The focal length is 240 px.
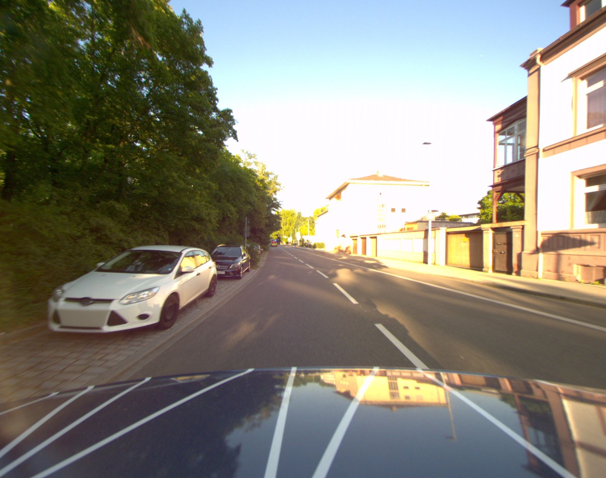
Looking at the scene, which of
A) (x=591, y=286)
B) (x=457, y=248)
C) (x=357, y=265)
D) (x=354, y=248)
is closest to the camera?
(x=591, y=286)

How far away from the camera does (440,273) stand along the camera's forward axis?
542 inches

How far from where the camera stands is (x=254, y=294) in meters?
8.05

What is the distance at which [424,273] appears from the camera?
13.8 metres

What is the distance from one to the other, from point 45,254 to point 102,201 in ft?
16.2

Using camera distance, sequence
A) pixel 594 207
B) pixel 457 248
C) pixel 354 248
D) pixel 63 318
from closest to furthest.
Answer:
pixel 63 318 < pixel 594 207 < pixel 457 248 < pixel 354 248

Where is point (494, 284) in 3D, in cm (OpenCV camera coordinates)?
(742, 180, 969)

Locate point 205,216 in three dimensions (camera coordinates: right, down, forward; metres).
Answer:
(-3.78, -0.88, 9.22)

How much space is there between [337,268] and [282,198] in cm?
3562

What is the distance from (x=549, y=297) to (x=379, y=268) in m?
9.21

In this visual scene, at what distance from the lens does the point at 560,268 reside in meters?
9.85

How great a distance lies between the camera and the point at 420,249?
62.3ft

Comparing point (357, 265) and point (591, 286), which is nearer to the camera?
point (591, 286)

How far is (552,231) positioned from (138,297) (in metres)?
14.3

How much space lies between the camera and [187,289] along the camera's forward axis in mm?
5097

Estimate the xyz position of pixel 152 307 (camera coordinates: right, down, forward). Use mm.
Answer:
(-2496, 1126, 3884)

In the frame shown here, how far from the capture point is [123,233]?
8022 millimetres

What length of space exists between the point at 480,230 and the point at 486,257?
1.67 m

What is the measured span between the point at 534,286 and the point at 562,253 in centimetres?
214

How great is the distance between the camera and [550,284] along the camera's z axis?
9849 millimetres

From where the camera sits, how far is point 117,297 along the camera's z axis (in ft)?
12.3

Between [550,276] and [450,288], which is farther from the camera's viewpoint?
[550,276]

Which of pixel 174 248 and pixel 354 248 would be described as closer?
pixel 174 248
